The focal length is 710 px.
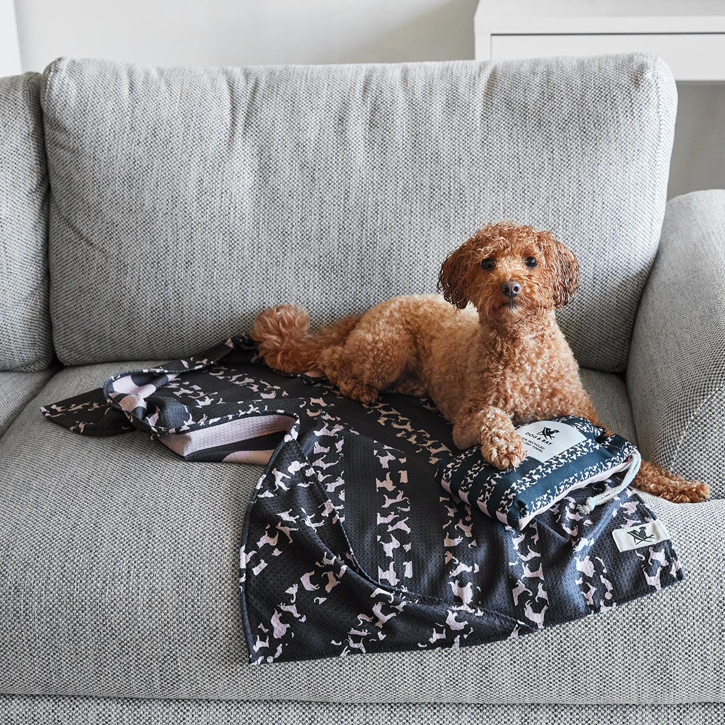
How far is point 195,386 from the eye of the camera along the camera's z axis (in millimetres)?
1431

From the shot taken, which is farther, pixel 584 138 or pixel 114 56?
pixel 114 56

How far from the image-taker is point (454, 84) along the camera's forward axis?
5.07ft

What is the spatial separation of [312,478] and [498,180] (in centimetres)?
75

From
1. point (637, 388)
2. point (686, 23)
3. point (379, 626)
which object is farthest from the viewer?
point (686, 23)

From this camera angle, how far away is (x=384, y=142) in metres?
1.52

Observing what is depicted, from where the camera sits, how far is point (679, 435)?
3.73ft

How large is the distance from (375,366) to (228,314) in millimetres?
375

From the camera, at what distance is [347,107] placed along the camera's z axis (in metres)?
1.55

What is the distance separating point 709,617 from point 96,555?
865 millimetres

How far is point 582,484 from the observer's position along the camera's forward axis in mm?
1051

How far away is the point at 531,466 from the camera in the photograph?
104 cm

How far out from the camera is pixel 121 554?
1.05m

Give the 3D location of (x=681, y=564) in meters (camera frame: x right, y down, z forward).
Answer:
(0.44, 0.28, 0.98)

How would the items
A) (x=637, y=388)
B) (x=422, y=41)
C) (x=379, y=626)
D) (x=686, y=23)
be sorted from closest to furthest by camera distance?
(x=379, y=626) < (x=637, y=388) < (x=686, y=23) < (x=422, y=41)

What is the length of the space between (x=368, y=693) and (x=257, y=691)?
16 centimetres

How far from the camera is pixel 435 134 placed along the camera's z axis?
1.51 m

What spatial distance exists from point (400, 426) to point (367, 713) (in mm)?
496

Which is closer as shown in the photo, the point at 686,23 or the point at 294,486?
the point at 294,486

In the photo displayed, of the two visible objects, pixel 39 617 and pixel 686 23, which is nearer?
pixel 39 617

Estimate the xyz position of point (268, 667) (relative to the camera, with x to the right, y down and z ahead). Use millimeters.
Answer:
(-134, 435, 1011)

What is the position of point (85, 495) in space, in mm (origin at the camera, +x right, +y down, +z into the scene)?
(-448, 216, 1147)

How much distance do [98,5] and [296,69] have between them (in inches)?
53.7
